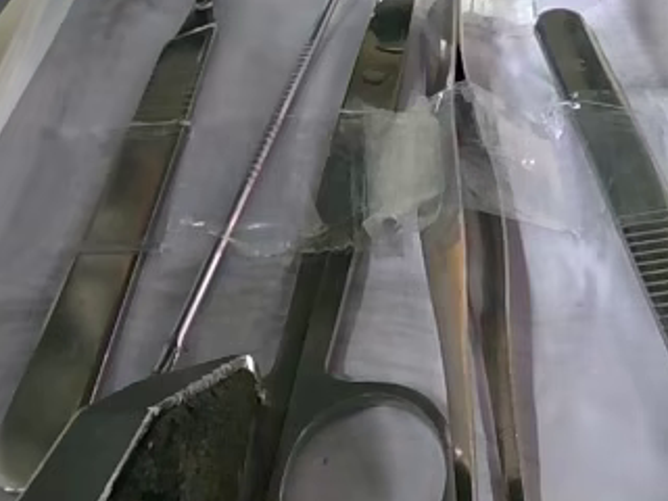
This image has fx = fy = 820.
Estimate the camera's range to pixel <529, 128>. In cm, please. No need to be exact.
13
What's the distance to pixel <560, 372> from the camera position (cm)? No need to be exact.
10
please estimate depth for the instruments seen at <454, 320>
In cm, please. No need to be exact.
11
How far does the camera sit from pixel <297, 276> (cm)? No need to be exact.
12
Which one is farther, camera-wise: pixel <174, 49> or pixel <7, 9>?
pixel <7, 9>
In terms of distance to the camera, which is greater: pixel <243, 364> or pixel <188, 11>?
pixel <188, 11>
